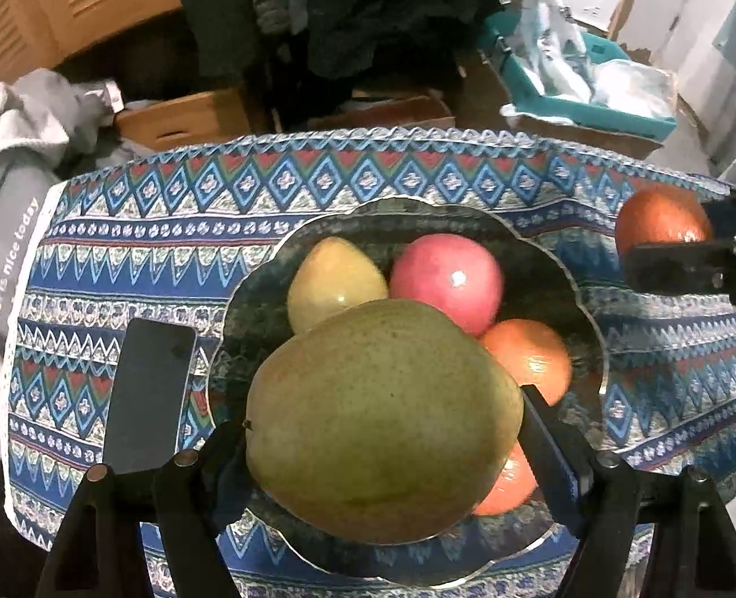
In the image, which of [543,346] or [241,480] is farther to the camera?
[543,346]

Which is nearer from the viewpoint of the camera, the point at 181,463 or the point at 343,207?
the point at 181,463

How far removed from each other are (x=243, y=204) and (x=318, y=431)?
256 mm

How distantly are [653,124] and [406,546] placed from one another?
67.8cm

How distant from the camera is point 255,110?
0.635 m

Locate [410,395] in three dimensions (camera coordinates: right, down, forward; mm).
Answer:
(9, 21, 71)

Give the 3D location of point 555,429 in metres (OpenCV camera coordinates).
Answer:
(0.050, 0.036, 0.080)

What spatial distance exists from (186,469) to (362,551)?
15.9 centimetres

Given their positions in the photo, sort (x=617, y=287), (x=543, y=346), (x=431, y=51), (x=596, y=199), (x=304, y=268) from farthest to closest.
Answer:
1. (x=431, y=51)
2. (x=596, y=199)
3. (x=617, y=287)
4. (x=304, y=268)
5. (x=543, y=346)

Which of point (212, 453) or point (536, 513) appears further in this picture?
point (536, 513)

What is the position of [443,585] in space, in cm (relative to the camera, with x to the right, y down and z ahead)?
(3.6, 15.1, 13.2)

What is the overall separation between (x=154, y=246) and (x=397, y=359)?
0.917ft

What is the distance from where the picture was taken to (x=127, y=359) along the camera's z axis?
23.1 centimetres

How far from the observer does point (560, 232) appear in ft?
0.805

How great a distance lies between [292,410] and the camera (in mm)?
68

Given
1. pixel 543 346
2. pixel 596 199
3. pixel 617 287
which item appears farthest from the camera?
pixel 596 199

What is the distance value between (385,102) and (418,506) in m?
0.744

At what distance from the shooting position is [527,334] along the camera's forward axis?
184mm

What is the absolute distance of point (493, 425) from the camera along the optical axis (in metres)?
0.078

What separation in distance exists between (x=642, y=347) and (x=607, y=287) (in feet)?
0.197

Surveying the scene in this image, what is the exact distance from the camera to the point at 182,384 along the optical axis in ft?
0.746

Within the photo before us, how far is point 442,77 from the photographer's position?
61.2 cm

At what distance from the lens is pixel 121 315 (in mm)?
245
